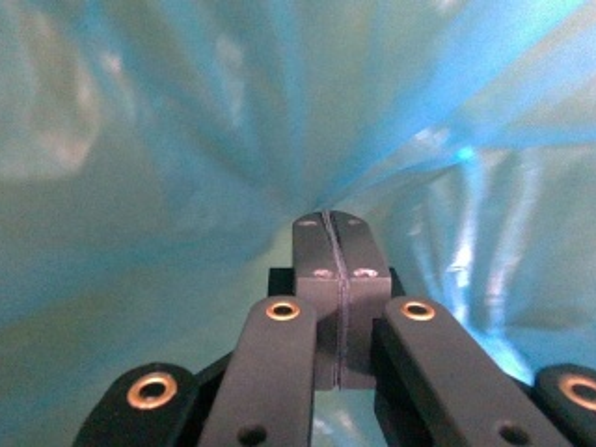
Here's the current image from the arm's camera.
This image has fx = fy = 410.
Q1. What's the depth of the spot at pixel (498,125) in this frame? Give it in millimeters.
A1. approximately 217 millimeters

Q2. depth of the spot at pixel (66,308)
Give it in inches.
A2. approximately 7.5 inches

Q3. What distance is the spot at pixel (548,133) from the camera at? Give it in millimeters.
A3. approximately 222 millimeters

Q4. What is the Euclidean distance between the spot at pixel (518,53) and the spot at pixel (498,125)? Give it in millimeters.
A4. approximately 37 millimeters

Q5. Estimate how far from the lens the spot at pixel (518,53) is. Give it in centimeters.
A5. approximately 20.6 centimeters

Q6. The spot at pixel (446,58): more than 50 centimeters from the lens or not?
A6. no

